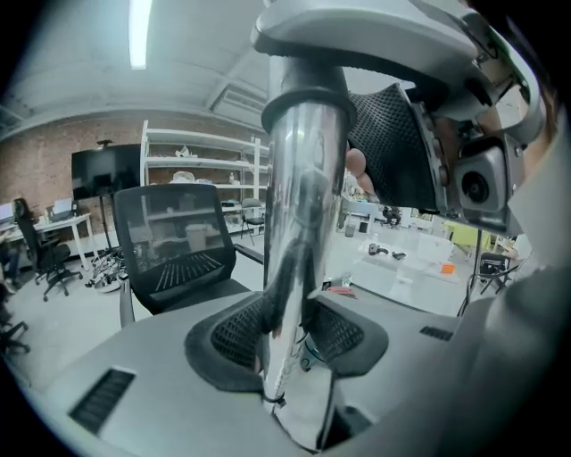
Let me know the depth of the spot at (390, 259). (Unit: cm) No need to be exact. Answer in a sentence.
The spot at (390, 259) is at a depth of 112 cm.
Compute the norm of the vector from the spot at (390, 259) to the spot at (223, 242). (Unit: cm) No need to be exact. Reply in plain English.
Straight-line distance, the spot at (390, 259) to the spot at (223, 242): 146 cm.
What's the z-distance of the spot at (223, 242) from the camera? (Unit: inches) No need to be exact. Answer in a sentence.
From the viewpoint of this photo, the spot at (223, 242) is 26 in away.
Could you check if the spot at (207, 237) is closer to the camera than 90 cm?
Yes.
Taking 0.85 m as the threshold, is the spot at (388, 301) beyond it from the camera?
Yes.
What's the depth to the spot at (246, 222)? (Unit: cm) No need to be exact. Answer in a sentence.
In camera coordinates, the spot at (246, 222) has a depth of 243 cm.
